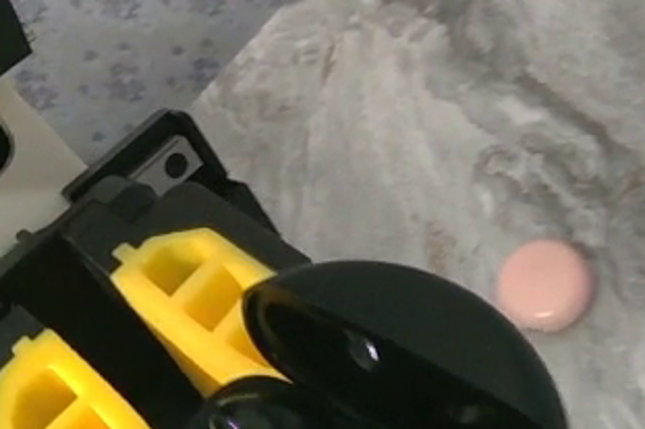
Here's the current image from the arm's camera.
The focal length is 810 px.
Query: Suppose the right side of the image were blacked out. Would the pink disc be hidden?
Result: Yes.
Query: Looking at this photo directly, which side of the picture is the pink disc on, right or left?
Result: Right.
